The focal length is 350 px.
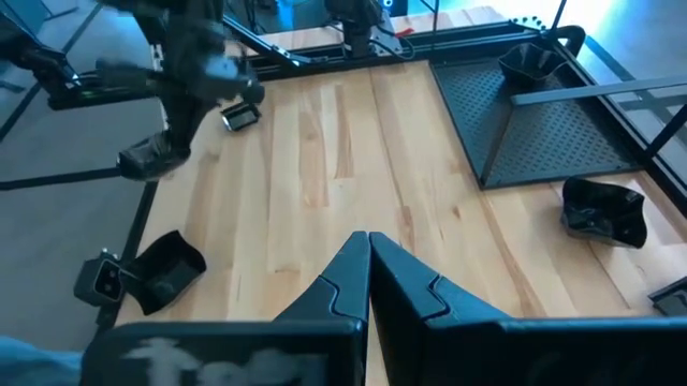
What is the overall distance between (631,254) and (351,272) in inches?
19.18

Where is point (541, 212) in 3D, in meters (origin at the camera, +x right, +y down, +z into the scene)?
(0.265, 0.030, 0.462)

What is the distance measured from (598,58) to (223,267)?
2.456 m

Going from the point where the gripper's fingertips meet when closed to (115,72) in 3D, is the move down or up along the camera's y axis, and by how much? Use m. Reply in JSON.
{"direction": "up", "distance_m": 0.137}

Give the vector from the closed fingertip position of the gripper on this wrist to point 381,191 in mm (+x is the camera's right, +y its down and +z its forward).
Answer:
(47, -17, 401)

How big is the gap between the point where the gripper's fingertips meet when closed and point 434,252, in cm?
35.5

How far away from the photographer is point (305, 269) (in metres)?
0.445

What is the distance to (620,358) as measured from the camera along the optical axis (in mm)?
35

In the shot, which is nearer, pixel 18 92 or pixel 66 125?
pixel 66 125

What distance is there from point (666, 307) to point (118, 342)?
0.510 meters

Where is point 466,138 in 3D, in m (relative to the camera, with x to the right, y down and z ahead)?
(0.197, -0.082, 0.551)

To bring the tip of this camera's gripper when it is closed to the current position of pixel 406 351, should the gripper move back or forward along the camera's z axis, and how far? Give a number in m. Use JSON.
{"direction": "back", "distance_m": 0.038}

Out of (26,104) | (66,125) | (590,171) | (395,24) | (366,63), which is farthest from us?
(26,104)

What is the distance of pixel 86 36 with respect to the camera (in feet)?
9.098

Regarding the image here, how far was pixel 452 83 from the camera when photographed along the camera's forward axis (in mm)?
642

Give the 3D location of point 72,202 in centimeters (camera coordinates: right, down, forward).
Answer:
(-131.8, 5.7, 169.5)

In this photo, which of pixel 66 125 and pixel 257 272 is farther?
pixel 66 125

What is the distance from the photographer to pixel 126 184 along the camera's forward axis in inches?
68.13

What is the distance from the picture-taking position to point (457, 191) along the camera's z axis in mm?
497

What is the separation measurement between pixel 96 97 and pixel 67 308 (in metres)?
1.068

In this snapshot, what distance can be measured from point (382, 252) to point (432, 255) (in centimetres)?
37.1

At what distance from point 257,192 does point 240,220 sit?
5.2 cm

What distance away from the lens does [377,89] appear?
658mm

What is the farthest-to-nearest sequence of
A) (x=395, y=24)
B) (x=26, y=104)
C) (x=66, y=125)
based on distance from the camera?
(x=26, y=104) > (x=66, y=125) > (x=395, y=24)

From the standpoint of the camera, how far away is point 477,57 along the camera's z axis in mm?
685

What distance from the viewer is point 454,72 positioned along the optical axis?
663 millimetres
